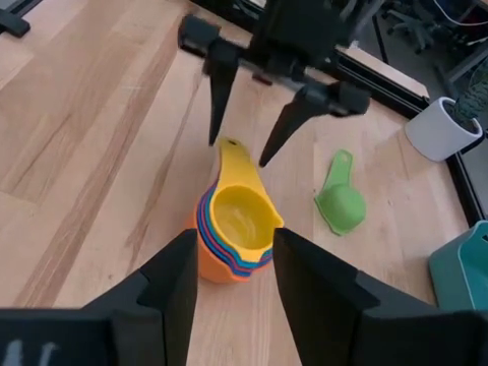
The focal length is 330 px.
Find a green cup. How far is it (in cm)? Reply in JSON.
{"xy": [340, 199], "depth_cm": 39.2}
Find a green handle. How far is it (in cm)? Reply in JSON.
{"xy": [342, 161], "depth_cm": 46.9}
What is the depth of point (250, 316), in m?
0.297
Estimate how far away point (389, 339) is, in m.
0.049
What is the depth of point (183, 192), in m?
0.344
